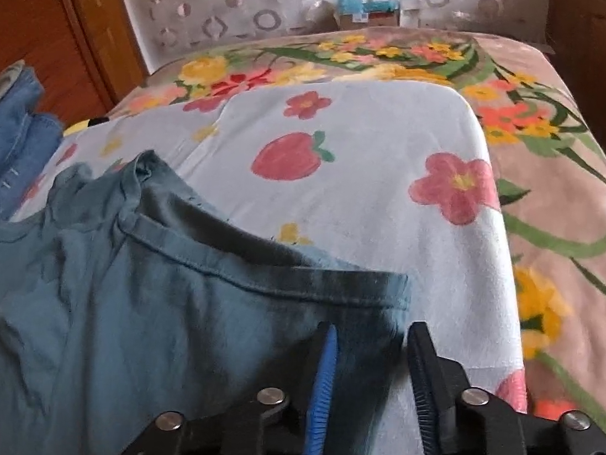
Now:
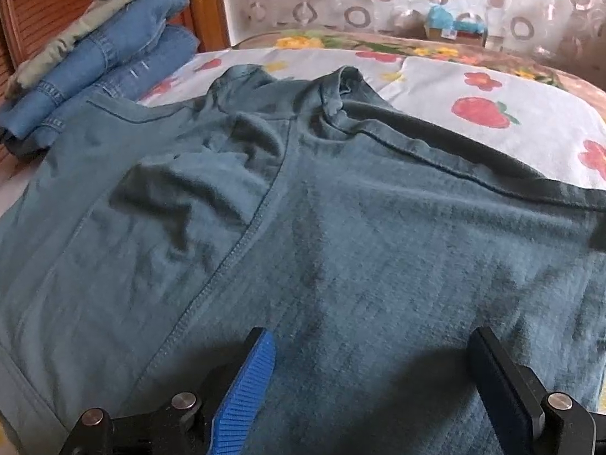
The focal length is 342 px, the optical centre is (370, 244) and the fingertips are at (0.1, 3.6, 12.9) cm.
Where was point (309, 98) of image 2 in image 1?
[113, 196]
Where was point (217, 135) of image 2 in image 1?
[49, 260]
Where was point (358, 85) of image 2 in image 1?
[157, 166]
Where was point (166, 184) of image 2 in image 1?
[7, 332]
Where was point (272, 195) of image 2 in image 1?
[72, 334]
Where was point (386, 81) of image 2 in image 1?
[197, 142]
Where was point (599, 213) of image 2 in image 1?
[362, 312]
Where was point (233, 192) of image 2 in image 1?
[44, 338]
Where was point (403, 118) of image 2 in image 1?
[179, 204]
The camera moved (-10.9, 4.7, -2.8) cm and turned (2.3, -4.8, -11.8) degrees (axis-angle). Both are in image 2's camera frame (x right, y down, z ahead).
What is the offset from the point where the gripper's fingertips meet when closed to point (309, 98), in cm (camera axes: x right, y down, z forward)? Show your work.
Match in image 1: (113, 196)
Lens distortion: too large to triangulate
Estimated depth ~ 22.9 cm
Right of the camera ~ -4.5 cm
Down from the camera ~ -10.7 cm
Offset = (right, down, depth) - fingertips = (-4.5, -10.7, 22.9) - (0.1, 3.6, 12.9) = (-4.6, -14.3, 10.0) cm
Between the fingers? no
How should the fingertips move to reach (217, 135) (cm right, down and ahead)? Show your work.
Match in image 1: (49, 260)
Lens distortion: too large to triangulate
Estimated depth ~ 20.8 cm
Right of the camera ~ -10.5 cm
Down from the camera ~ -7.5 cm
Offset = (right, down, depth) - fingertips = (-10.5, -7.5, 20.8) - (0.1, 3.6, 12.9) = (-10.6, -11.1, 7.9) cm
Between the fingers? no
